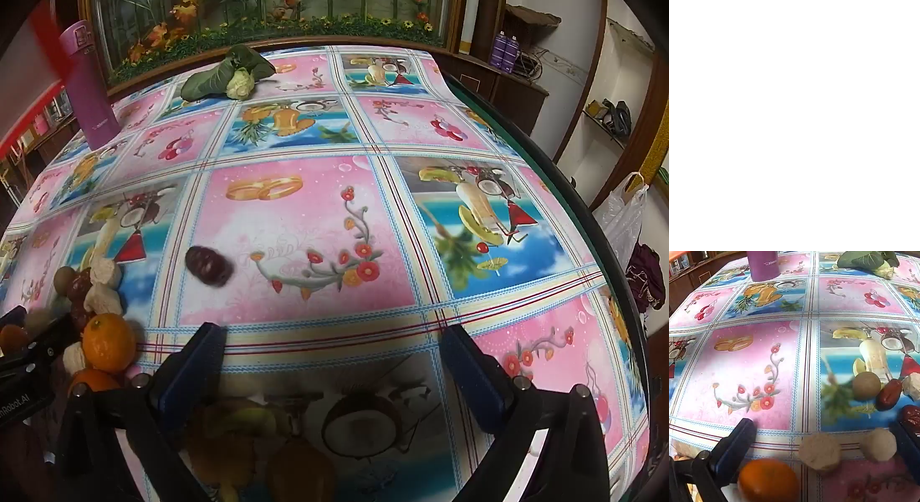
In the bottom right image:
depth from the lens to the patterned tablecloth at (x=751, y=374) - 15 cm
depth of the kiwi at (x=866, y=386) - 10 cm
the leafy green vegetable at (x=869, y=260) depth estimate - 24 cm
